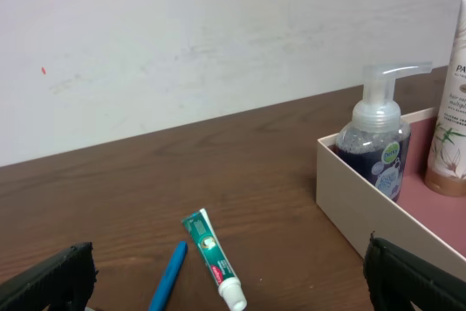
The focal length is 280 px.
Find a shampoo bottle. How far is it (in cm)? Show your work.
Pixel: (373, 137)
Edge pixels: (352, 116), (410, 131)
Size in the image = √((410 - 352)² + (131 - 116)²) = 60 px
True size ≈ 6.0 cm
Depth = focal length × true size / size in the image = 280 × 6.0 / 60 = 28.0 cm
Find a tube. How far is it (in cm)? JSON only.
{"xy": [197, 224], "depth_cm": 33.8}
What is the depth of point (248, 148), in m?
0.499
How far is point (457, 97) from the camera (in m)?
0.280
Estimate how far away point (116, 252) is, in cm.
33.8
